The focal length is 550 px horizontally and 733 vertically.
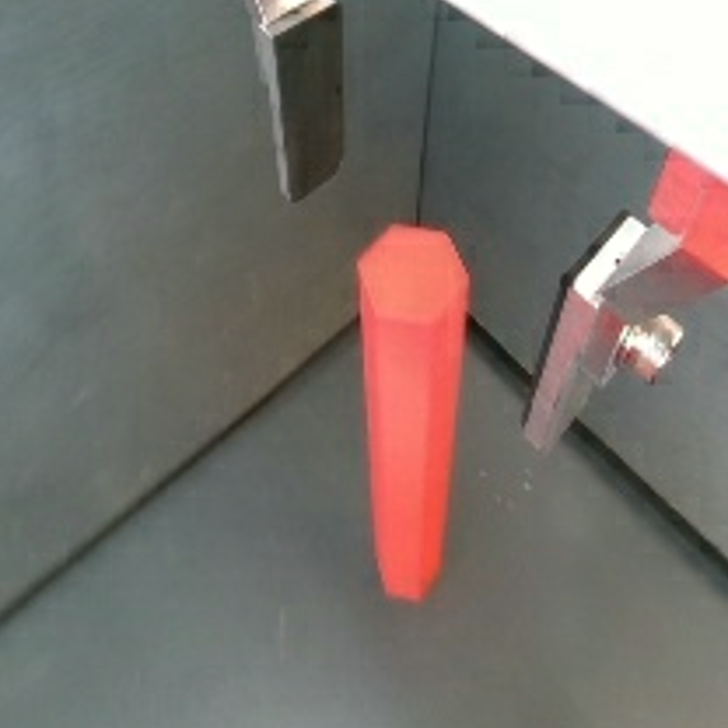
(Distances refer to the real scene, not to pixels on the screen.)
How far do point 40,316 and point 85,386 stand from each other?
3.3 centimetres

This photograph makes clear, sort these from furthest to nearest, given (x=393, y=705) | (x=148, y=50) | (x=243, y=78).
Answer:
(x=243, y=78), (x=148, y=50), (x=393, y=705)

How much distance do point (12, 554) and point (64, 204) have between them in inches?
5.17

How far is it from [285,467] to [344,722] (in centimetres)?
10.8

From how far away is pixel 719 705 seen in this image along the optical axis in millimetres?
235

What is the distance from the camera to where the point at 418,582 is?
9.93 inches

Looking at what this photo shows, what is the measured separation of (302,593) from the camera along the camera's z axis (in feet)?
0.892

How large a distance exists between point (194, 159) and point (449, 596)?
0.221m

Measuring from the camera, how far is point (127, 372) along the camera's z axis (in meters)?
0.291

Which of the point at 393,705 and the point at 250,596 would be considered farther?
the point at 250,596

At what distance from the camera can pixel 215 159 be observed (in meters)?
0.310

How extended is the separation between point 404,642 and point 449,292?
152mm

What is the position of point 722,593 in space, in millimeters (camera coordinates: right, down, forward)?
(177, 85, 260)

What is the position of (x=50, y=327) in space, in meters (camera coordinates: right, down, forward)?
(-0.155, -0.014, 0.275)

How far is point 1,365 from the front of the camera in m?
0.266

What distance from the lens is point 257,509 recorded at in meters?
0.297

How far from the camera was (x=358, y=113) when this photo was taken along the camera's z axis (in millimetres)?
350

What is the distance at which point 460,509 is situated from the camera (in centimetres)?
29.0

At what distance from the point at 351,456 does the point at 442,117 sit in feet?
0.598

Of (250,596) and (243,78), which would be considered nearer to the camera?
(250,596)

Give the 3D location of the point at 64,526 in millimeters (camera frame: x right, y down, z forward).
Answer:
(-151, 62, 277)

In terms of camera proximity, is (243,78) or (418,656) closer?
(418,656)

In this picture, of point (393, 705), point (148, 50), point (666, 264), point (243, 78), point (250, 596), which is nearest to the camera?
point (666, 264)
